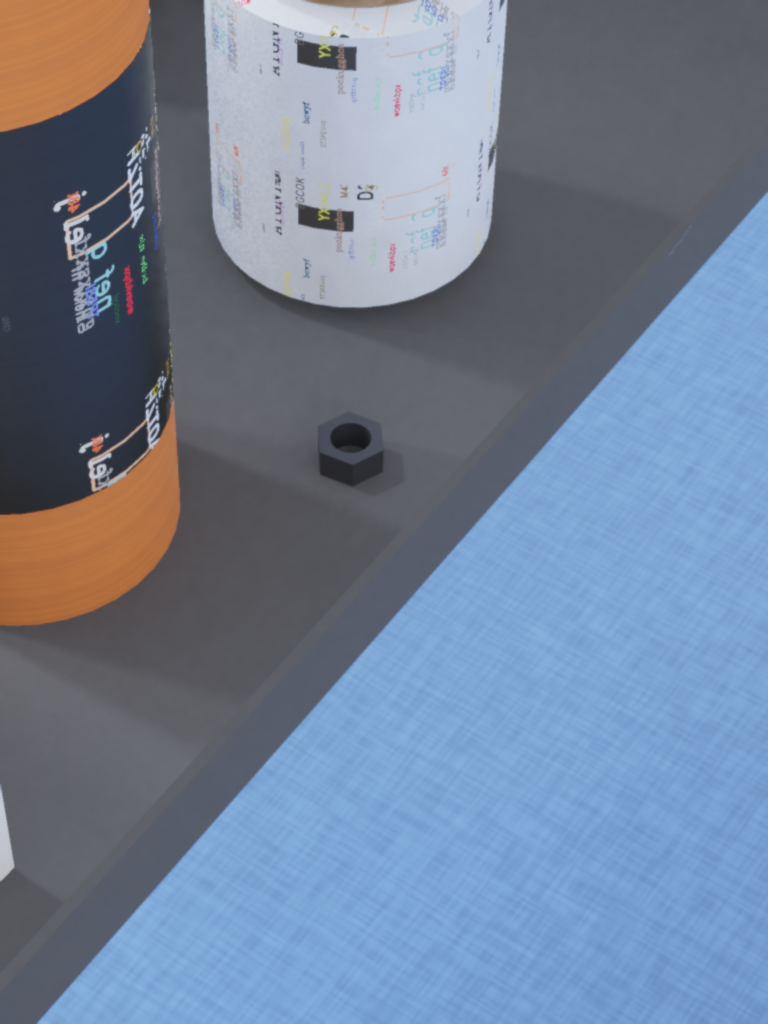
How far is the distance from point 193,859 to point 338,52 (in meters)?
0.810

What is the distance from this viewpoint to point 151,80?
49.5cm

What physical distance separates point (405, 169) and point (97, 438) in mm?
122

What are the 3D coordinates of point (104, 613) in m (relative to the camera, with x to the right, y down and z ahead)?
(-0.067, 0.024, 0.577)

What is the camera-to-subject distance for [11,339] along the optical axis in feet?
1.651

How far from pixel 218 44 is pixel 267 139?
0.087ft

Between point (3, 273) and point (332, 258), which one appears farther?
point (332, 258)

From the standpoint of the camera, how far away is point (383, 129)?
1.954 ft

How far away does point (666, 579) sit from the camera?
4.804ft

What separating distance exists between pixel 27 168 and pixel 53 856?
15.6cm

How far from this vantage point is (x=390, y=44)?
57.6cm

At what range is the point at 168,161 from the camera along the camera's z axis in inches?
27.05

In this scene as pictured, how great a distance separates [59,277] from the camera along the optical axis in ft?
1.626

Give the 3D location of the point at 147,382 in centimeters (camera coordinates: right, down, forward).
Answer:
(-5.3, -2.9, 54.2)

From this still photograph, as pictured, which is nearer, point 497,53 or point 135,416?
point 135,416

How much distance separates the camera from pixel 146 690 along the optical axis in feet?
1.842

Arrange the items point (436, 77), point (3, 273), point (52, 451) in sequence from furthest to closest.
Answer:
point (436, 77)
point (52, 451)
point (3, 273)

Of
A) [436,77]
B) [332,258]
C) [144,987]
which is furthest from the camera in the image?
[144,987]

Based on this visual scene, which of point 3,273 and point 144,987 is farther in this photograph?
point 144,987

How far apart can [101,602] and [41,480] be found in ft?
0.164

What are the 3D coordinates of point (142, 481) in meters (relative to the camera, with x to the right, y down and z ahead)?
(-0.056, -0.007, 0.561)

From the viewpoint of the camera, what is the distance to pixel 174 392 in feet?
2.054

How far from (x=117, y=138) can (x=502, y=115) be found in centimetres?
24.1
